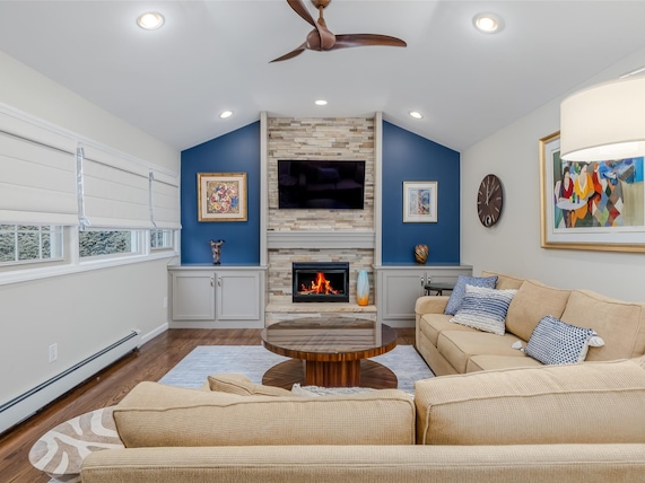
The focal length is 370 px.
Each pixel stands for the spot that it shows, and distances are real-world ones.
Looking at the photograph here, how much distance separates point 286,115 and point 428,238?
2.61 metres

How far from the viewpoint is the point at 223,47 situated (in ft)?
10.4

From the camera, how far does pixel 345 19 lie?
2.91 m

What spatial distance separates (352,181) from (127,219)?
111 inches

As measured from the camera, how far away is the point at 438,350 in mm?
2940

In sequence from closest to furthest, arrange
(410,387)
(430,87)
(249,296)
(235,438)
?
(235,438), (410,387), (430,87), (249,296)

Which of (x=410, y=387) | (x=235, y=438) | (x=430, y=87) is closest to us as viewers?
(x=235, y=438)

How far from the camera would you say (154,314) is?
4407 millimetres

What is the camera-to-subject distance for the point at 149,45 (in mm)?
2802

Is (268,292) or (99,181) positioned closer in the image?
(99,181)

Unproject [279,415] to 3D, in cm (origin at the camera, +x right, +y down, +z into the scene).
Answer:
(-10, 42, 90)

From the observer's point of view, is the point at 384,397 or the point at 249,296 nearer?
the point at 384,397

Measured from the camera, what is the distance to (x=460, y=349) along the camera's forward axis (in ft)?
8.23

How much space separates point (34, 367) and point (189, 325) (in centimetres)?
229

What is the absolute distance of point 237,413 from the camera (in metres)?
0.91

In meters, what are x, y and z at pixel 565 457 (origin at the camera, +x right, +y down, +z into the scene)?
(0.54, 0.48, 0.82)

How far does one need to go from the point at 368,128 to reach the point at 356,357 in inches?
144

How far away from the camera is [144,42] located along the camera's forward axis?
108 inches

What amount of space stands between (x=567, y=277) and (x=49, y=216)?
3918mm

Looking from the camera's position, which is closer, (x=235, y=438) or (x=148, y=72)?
(x=235, y=438)

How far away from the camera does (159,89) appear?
344 centimetres

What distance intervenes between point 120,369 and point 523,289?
3553 millimetres

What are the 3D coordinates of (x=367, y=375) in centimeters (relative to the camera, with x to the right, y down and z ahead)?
(32, 96, 266)
